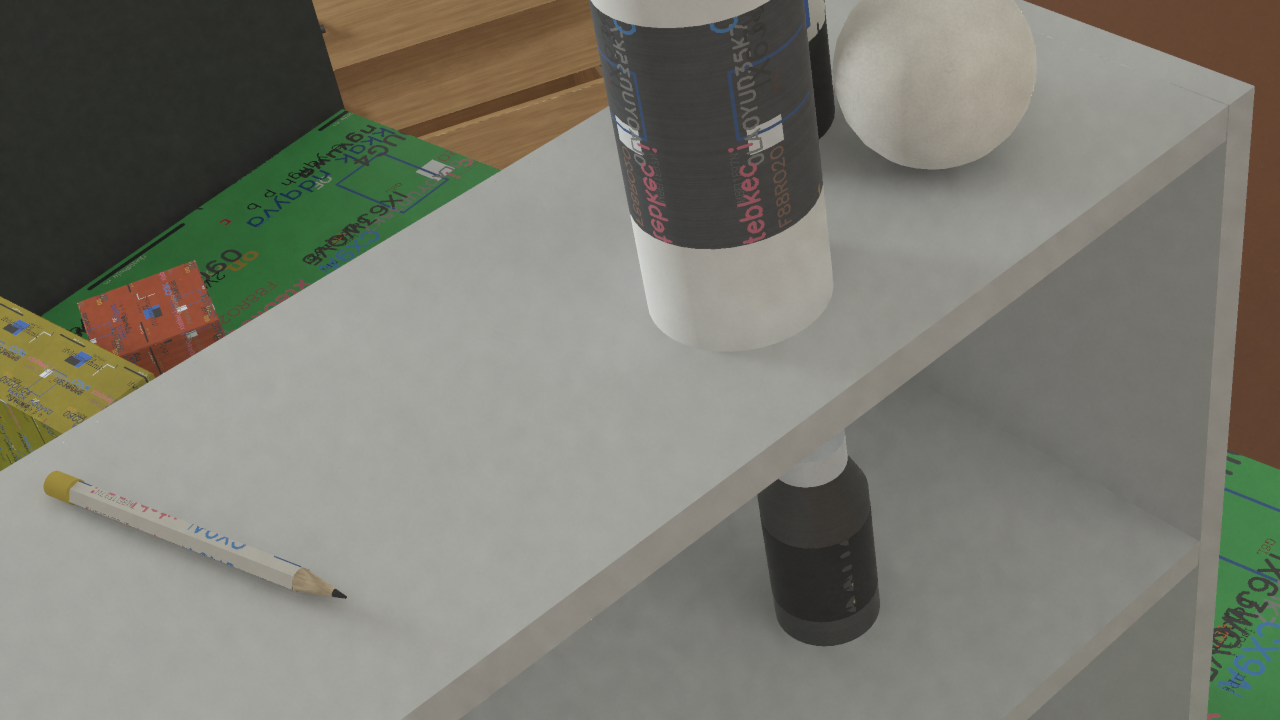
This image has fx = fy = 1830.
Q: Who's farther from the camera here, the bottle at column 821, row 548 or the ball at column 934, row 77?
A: Farther: the bottle
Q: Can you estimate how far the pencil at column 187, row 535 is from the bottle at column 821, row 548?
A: About 27.2 centimetres apart.
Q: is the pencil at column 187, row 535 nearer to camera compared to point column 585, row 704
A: yes
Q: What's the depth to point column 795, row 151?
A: 52.9 centimetres, roughly.
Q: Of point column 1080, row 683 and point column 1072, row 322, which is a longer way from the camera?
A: Farther: point column 1080, row 683
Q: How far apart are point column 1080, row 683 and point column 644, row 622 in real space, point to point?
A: Approximately 24.7 centimetres.
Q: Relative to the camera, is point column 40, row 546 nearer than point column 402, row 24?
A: yes
